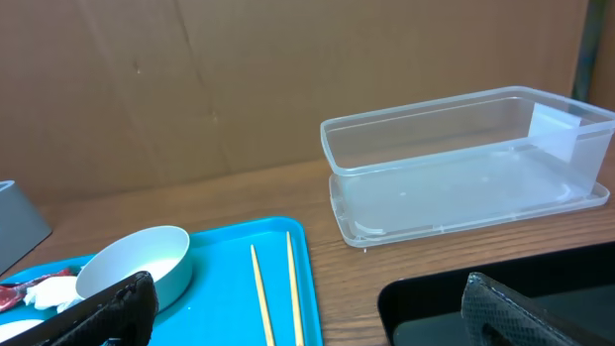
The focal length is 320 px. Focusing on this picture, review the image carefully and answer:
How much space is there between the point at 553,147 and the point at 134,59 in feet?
2.014

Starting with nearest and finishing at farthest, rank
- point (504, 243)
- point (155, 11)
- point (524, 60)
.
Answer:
point (504, 243), point (155, 11), point (524, 60)

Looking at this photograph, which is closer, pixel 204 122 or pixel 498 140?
pixel 498 140

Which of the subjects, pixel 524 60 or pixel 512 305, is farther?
pixel 524 60

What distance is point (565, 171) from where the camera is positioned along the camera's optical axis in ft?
1.190

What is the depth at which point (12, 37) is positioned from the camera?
51.6 centimetres

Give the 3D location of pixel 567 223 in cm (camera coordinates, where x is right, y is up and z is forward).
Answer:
(29.2, -5.7, 35.6)

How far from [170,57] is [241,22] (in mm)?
135

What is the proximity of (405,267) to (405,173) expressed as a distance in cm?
9.9

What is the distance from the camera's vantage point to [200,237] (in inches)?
17.31

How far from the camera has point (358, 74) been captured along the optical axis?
56.9 cm

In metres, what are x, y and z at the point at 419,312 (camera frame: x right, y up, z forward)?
(0.098, -0.122, 0.280)

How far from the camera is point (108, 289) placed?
0.257 ft

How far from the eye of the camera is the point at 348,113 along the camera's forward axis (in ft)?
1.969

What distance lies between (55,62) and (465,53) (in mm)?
704

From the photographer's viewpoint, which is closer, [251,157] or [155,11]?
[155,11]

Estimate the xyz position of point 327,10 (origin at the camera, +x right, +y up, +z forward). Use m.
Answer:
(0.032, 0.264, 0.518)

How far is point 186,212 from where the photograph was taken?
0.535 m

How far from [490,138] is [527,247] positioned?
234 mm

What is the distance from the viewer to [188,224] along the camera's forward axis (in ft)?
1.645

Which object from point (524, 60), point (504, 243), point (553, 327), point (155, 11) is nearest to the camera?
point (553, 327)

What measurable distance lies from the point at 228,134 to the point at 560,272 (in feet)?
1.712

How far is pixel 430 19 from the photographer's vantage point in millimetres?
532
